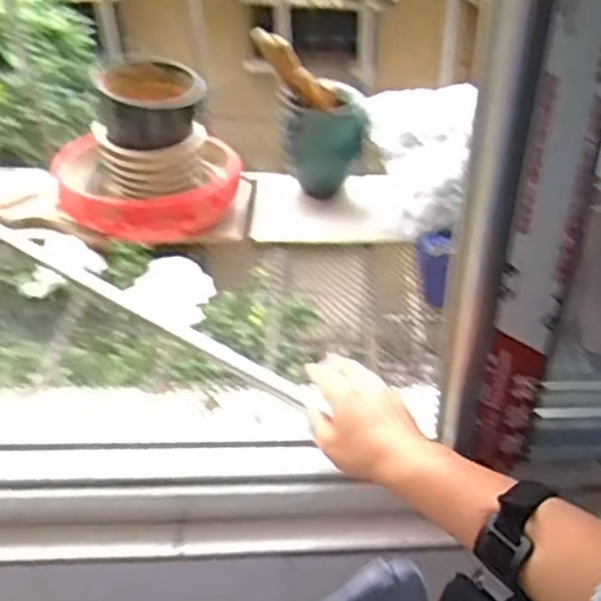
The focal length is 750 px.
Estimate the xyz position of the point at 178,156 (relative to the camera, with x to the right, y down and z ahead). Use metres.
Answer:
(-0.145, -0.178, 0.963)

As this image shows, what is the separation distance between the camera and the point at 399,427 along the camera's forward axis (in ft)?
1.763

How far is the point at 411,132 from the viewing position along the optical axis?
36.16 inches

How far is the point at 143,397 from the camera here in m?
0.767

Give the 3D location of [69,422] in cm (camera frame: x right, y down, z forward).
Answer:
(-21.0, 11.4, 74.9)

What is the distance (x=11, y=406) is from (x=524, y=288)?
1.699 ft

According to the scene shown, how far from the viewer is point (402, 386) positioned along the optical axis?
76.3 centimetres

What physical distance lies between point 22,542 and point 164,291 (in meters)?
0.315

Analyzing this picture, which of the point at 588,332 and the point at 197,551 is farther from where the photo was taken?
the point at 588,332

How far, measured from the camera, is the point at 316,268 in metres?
0.959

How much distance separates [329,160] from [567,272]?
0.594m

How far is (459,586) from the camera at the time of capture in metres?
0.486

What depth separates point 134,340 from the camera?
2.723ft

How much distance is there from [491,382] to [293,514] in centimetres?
20.9

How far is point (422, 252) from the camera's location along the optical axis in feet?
2.921

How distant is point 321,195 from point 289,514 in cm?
54.1

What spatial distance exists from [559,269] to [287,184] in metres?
0.658

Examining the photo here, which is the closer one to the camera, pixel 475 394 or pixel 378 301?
pixel 475 394

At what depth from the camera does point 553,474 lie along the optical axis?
0.597 metres

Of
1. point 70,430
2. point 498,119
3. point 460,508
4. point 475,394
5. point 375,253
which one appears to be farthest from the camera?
point 375,253

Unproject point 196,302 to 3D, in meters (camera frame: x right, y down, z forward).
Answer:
(-0.115, 0.003, 0.895)

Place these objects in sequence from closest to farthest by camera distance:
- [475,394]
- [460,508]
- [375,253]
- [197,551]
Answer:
[460,508] → [475,394] → [197,551] → [375,253]

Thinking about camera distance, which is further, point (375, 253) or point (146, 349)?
point (375, 253)
